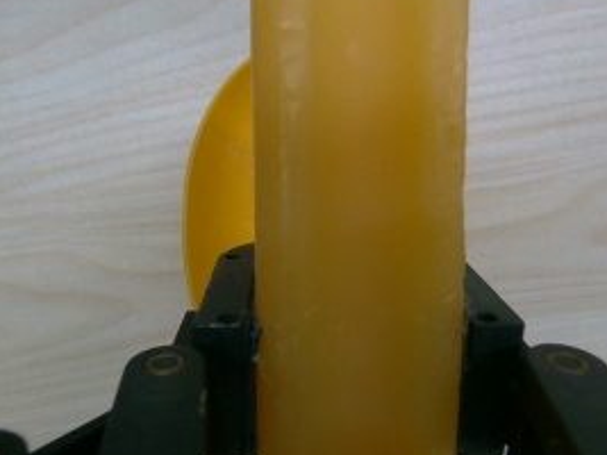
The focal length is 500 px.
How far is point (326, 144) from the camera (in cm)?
6.8
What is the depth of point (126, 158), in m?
0.198
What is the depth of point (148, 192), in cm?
20.0
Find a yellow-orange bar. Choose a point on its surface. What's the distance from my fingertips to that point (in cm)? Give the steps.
Where the fingertips would meet: pixel (338, 281), depth ≈ 11.4 cm
Yellow-orange bar: pixel (358, 35), depth ≈ 6.5 cm
Ahead = object depth - fingertip depth = 6.5 - 11.4 = -4.9 cm
Right of the fingertips ≈ -0.1 cm
Down from the fingertips ≈ -3.5 cm
Straight-line distance = sqrt(ahead^2 + right^2 + down^2) = sqrt((-4.9)^2 + (-0.1)^2 + (-3.5)^2) = 6.0 cm
